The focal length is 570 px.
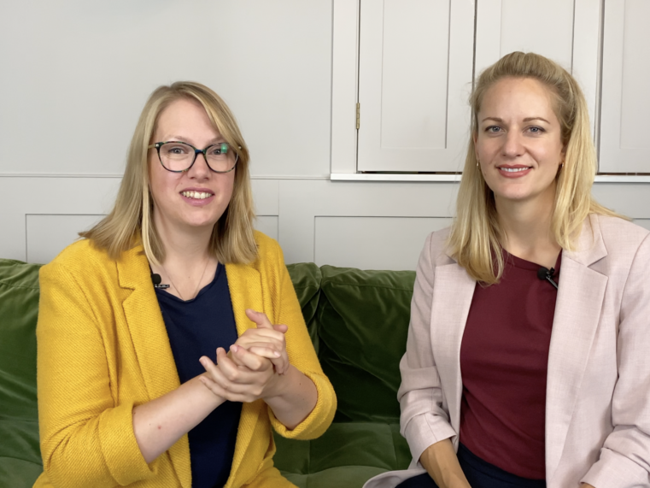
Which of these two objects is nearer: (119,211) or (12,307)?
(119,211)

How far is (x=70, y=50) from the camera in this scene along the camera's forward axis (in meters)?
2.23

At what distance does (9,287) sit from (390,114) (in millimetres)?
1483

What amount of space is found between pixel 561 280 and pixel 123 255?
100 cm

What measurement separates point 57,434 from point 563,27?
217 cm

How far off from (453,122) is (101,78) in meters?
1.38

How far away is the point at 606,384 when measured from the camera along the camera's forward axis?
4.05 feet

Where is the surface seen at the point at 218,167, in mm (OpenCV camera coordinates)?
(-247, -178, 1338)

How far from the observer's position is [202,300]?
1375 mm

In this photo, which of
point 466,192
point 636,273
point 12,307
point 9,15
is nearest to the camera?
point 636,273

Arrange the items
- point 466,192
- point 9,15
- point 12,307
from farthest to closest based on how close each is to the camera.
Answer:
point 9,15 → point 12,307 → point 466,192

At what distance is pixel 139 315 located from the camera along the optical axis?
4.17 ft

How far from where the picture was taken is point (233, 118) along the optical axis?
1.38 meters

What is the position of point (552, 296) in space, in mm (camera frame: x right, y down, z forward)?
(530, 121, 1323)

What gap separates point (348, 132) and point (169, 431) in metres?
1.44

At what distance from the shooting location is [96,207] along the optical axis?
2.28m

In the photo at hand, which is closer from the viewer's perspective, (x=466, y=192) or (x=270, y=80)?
(x=466, y=192)

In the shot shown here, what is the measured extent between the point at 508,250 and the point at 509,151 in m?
0.27

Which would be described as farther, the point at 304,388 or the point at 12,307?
the point at 12,307

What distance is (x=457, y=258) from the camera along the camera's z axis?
1433 millimetres

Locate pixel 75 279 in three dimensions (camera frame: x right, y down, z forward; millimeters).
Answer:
(-529, 74, 1235)

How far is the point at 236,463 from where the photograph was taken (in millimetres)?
1299

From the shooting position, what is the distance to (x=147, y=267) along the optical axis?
4.37 feet
